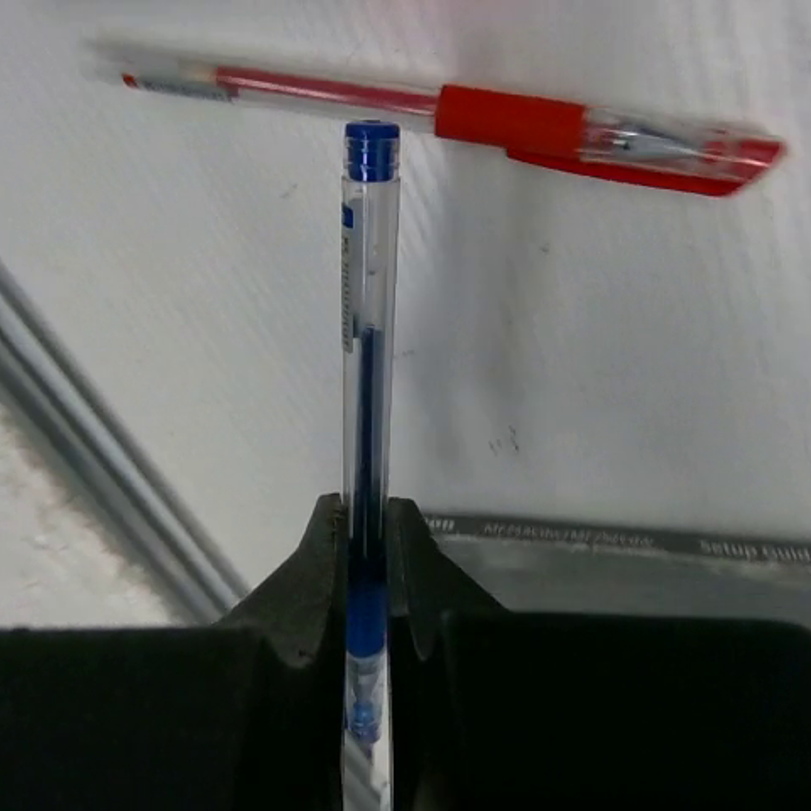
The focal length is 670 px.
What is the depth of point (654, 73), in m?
0.13
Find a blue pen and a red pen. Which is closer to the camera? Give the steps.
Blue pen: at (372, 142), depth: about 9.7 cm
Red pen: at (566, 136), depth: about 13.1 cm
Compare the depths: 9.7 < 13.1
Closer: blue pen
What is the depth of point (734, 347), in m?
0.15
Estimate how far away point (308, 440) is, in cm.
19.7
